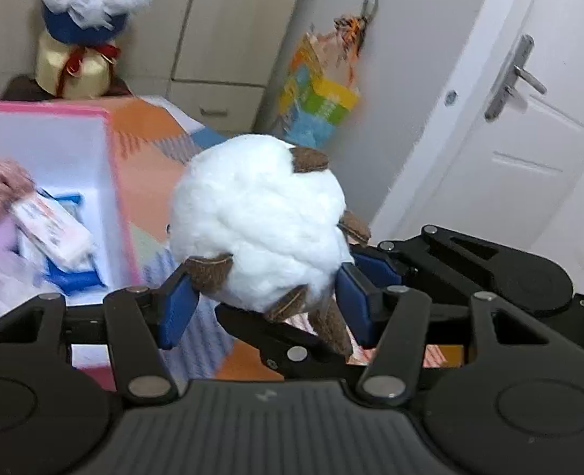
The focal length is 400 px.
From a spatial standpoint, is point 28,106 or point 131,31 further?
point 131,31

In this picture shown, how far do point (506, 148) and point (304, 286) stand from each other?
3.306 ft

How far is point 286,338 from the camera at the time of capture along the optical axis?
6.05 inches

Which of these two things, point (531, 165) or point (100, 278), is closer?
point (100, 278)

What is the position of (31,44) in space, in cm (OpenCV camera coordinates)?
(-68.0, -48.1, 79.2)

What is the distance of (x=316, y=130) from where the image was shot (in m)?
0.959

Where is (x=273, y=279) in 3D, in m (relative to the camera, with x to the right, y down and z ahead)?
(-0.007, 0.016, 0.149)

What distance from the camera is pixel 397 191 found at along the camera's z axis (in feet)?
2.943

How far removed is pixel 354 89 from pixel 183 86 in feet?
1.802

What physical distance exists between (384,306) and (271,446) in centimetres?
7.1

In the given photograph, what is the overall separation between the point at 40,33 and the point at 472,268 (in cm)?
108.7

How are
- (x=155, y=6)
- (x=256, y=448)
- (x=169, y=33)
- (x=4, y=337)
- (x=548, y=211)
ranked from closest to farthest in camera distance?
1. (x=256, y=448)
2. (x=4, y=337)
3. (x=155, y=6)
4. (x=169, y=33)
5. (x=548, y=211)

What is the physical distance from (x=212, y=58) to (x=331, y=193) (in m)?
1.111

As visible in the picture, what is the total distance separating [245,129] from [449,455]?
55.74 inches

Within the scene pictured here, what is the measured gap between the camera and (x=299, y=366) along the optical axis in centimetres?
14.3

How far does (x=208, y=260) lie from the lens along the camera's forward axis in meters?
0.146

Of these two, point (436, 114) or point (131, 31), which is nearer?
point (436, 114)

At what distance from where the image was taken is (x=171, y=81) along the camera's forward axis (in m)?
1.102

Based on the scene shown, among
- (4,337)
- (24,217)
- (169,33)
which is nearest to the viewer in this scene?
(4,337)

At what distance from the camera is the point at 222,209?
15.1 cm

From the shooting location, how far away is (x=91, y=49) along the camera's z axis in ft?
2.388

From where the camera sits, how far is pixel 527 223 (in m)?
1.306

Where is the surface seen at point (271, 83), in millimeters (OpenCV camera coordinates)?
(-66, -522, 1292)
